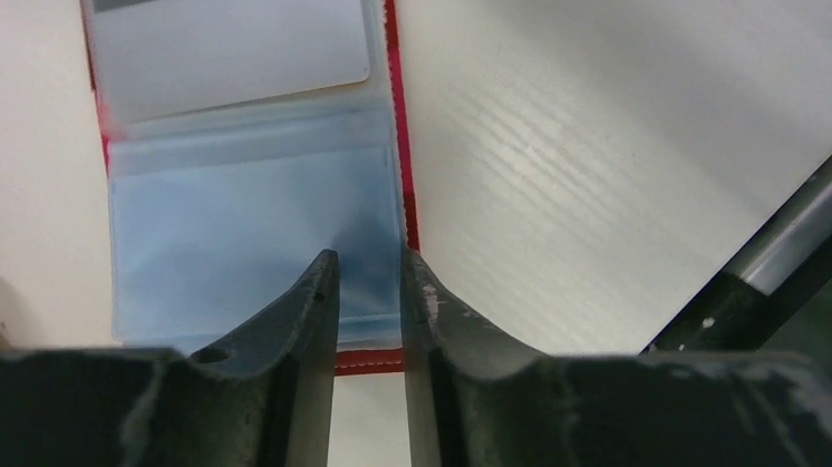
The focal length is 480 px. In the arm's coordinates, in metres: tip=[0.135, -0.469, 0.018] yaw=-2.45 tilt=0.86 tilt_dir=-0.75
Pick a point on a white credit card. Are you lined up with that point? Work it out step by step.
White credit card: at (224, 20)
Going straight down, the gripper lands at: (369, 261)
Error right in the image ≈ -0.045 m
Error up in the image ≈ 0.075 m
Image right, in the arm's axes = (cos(yaw), sin(yaw)) = (cos(-2.45), sin(-2.45)) = (-0.770, -0.638)
Image up, in the arm's axes = (-sin(yaw), cos(yaw)) = (0.638, -0.770)
Move = error right · image right + error up · image up = -0.045 · (-0.770, -0.638) + 0.075 · (0.638, -0.770) = (0.082, -0.029) m
New position = tip + move = (0.135, -0.469) + (0.082, -0.029) = (0.217, -0.498) m
Distance to move = √(0.082² + (-0.029)²) = 0.087 m
Lined up (within 0.02 m)? 0.087 ≥ 0.02, so no
